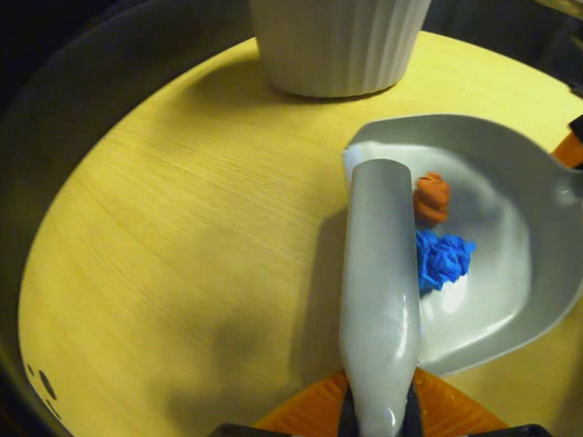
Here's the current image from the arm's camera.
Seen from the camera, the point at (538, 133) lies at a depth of 21.4 centimetres.
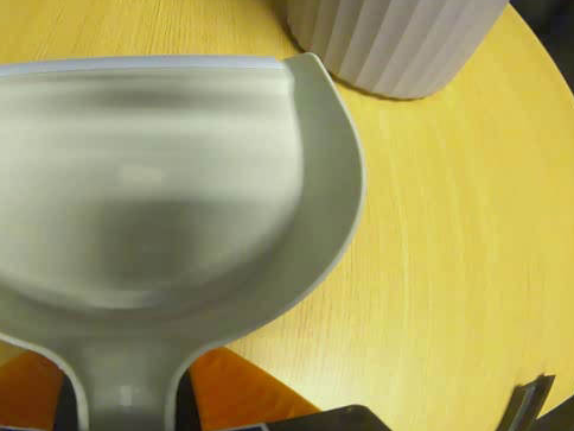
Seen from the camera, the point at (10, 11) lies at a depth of 22.0 centimetres.
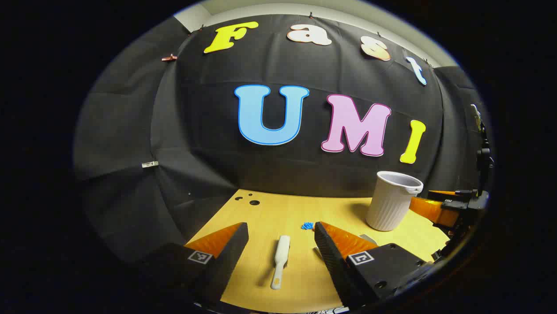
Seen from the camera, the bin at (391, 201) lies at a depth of 33.5 centimetres.
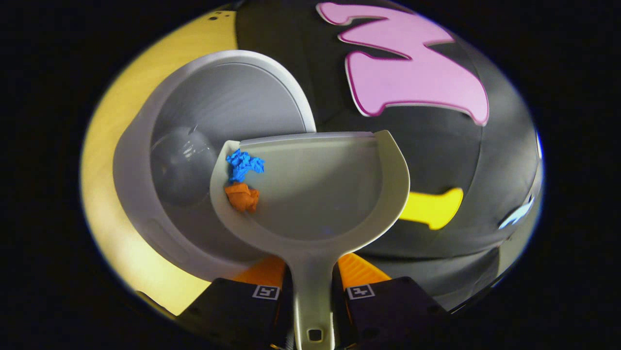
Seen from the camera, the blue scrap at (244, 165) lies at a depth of 16.7 centimetres.
